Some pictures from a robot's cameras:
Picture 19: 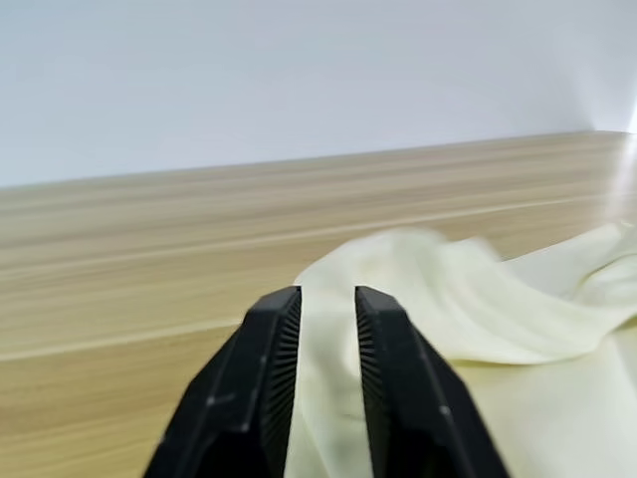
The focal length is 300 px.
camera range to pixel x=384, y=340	0.066 m
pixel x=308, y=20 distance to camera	0.401 m
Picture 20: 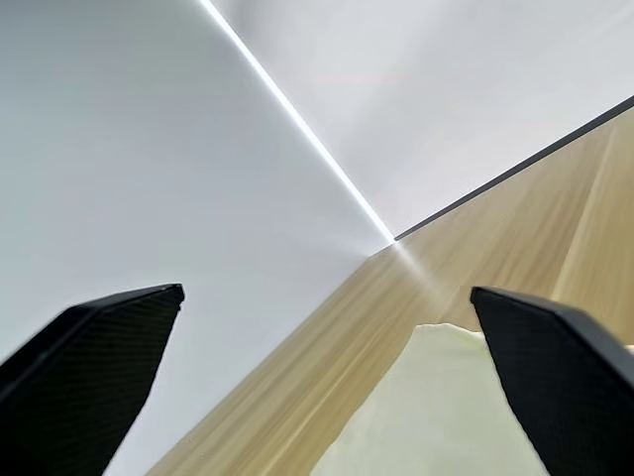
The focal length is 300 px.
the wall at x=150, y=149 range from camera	0.682 m
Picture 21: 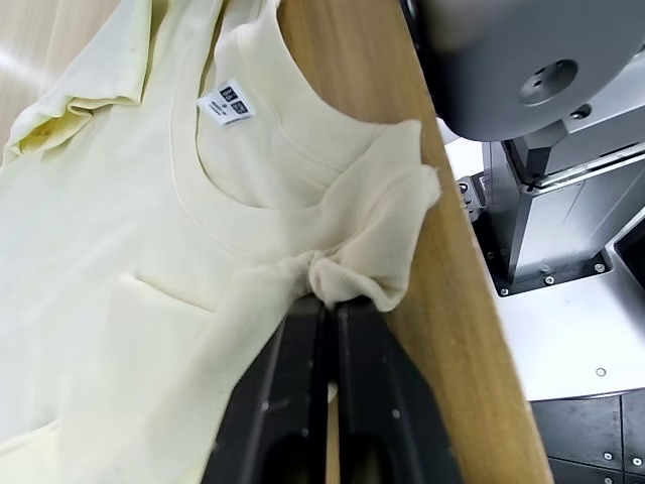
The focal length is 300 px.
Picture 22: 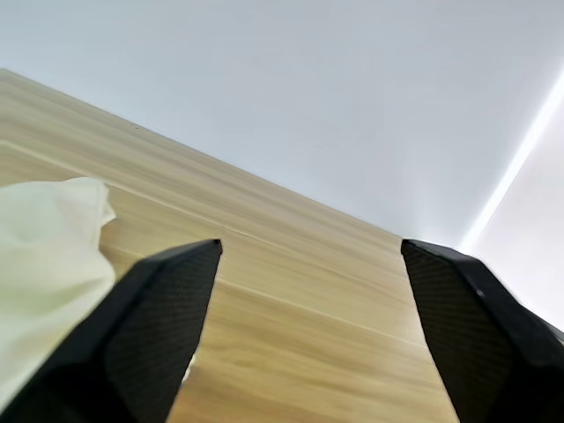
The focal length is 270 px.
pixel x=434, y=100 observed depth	0.552 m
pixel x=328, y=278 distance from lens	0.340 m
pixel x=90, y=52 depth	0.452 m
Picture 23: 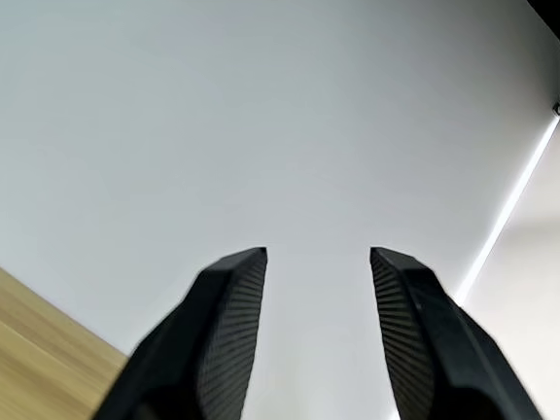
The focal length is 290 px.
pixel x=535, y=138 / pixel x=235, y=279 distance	1.128 m
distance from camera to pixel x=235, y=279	0.070 m
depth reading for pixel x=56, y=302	0.491 m
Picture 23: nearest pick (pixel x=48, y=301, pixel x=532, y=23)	pixel x=48, y=301
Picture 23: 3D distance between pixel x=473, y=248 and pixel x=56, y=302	0.948 m
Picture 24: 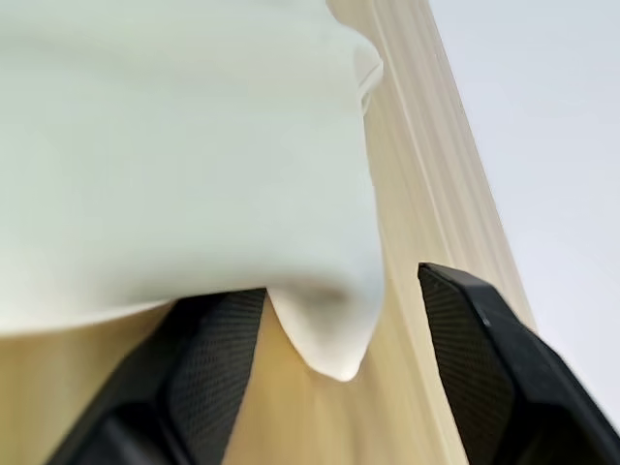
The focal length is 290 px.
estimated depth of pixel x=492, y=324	0.062 m
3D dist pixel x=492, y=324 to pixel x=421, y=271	0.032 m
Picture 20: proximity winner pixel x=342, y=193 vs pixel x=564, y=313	pixel x=564, y=313
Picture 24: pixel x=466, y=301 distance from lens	0.067 m
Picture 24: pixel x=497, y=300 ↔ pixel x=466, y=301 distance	0.007 m
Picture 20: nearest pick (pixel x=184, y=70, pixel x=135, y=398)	pixel x=135, y=398
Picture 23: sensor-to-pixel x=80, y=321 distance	0.499 m
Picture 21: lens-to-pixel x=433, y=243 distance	0.092 m
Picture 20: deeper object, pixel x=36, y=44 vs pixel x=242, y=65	pixel x=242, y=65
